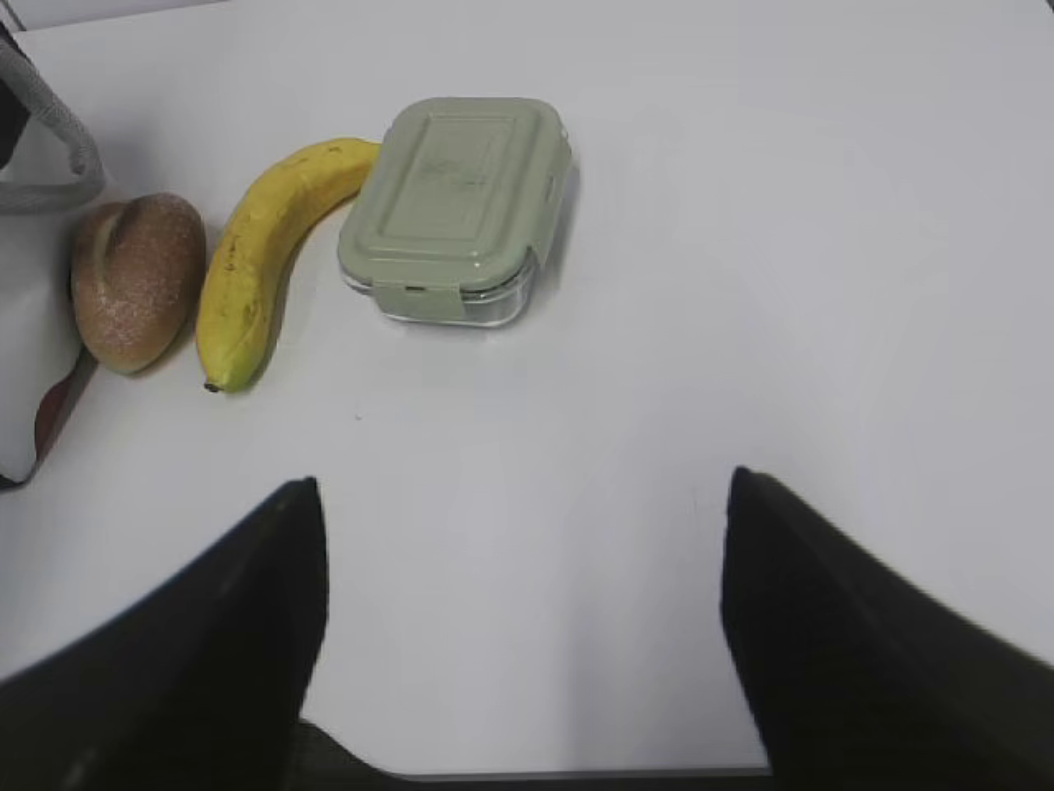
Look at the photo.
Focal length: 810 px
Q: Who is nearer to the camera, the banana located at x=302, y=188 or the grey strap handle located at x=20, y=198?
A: The grey strap handle.
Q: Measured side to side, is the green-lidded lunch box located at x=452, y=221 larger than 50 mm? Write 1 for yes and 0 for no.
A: 1
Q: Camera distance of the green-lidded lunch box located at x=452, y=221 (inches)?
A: 16.1 in.
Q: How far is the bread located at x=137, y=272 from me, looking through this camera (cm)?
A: 43.2 cm.
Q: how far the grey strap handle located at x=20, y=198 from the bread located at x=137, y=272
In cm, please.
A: 6.2 cm.
